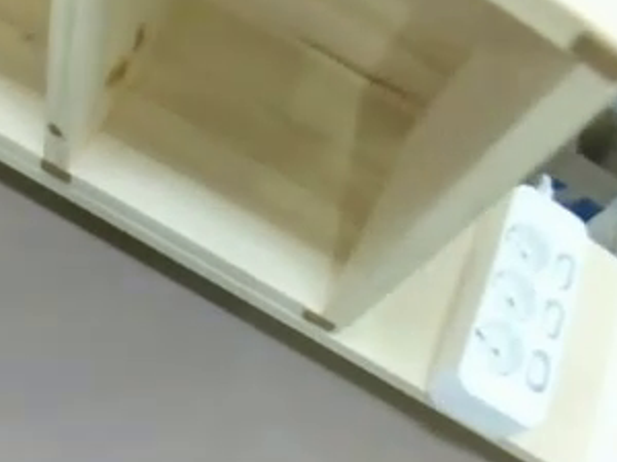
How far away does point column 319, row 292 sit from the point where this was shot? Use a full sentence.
From where the picture was taken, point column 319, row 292 is about 46.4 cm away.
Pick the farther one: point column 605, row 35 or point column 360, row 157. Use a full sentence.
Of point column 605, row 35 and point column 360, row 157, the more remote from the camera is point column 360, row 157.
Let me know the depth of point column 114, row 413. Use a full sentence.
From the viewpoint of this photo, point column 114, row 413 is 45.6 cm away.
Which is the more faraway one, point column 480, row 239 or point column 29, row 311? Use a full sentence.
Of point column 480, row 239 and point column 29, row 311, the one with the larger depth is point column 480, row 239.
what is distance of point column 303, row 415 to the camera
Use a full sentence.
The distance from the camera to point column 303, row 415 is 49.8 cm.
